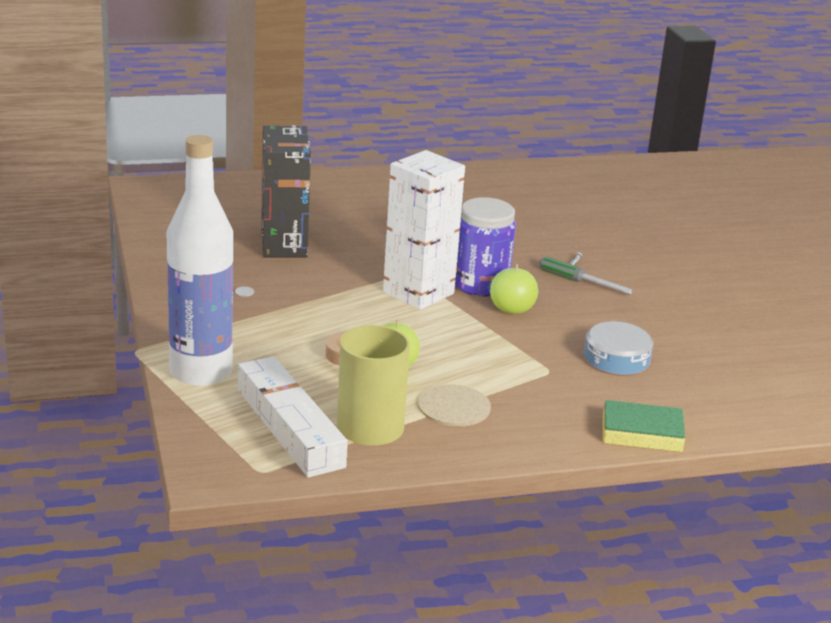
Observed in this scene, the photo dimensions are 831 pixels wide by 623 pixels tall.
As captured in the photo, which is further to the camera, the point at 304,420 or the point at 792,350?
the point at 792,350

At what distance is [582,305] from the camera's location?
198.7 cm

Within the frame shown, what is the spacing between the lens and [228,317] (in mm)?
1723

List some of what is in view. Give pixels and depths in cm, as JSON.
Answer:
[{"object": "can", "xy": [618, 348], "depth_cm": 181.7}, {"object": "screwdriver", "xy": [576, 273], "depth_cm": 203.4}]

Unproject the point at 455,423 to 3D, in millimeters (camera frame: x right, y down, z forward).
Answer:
(47, 131, 1698)

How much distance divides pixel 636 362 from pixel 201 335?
541mm

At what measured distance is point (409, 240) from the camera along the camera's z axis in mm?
1914

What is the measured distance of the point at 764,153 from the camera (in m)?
2.521

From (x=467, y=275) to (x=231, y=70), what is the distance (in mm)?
1276

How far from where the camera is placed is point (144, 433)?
3.168 metres

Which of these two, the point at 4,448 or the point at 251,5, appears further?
the point at 4,448

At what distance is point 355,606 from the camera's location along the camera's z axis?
106.87 inches

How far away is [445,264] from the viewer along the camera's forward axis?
1.949m

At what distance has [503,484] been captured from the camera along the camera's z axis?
1623mm

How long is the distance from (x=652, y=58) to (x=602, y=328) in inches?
156.94

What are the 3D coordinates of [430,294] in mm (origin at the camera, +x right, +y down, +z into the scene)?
(20, -23, 1948)

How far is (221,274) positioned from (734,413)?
25.23 inches
